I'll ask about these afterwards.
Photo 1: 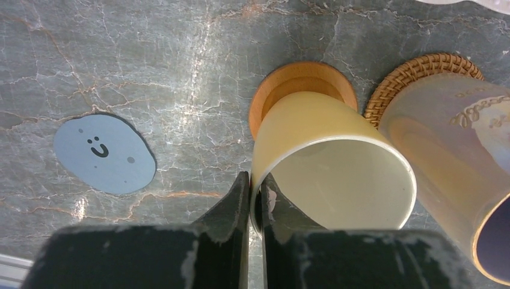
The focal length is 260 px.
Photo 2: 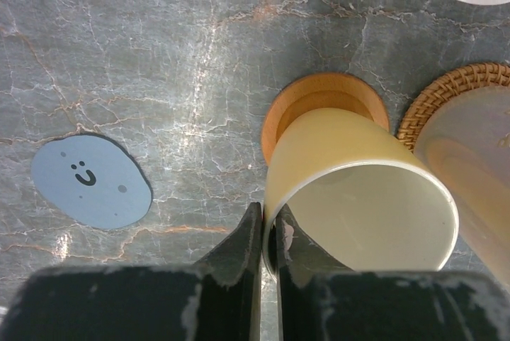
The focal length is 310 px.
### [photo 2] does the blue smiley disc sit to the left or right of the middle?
left

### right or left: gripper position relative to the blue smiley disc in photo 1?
right

